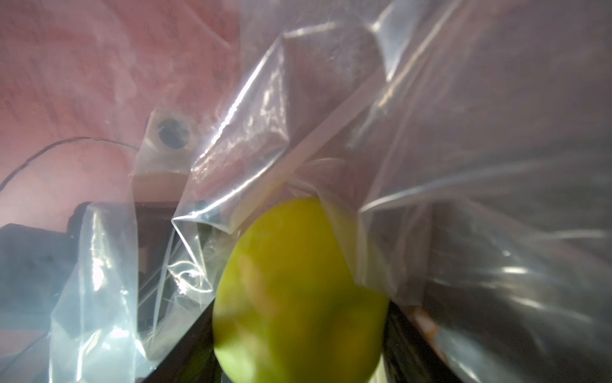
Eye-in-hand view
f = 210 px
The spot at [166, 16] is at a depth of 364 millimetres.
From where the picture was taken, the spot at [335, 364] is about 67 millimetres away.
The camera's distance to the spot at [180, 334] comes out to 165 millimetres.
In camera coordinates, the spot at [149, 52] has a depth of 375 millimetres.
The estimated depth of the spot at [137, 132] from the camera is 420 millimetres.
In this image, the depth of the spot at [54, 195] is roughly 412 millimetres.
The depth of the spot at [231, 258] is 85 millimetres.
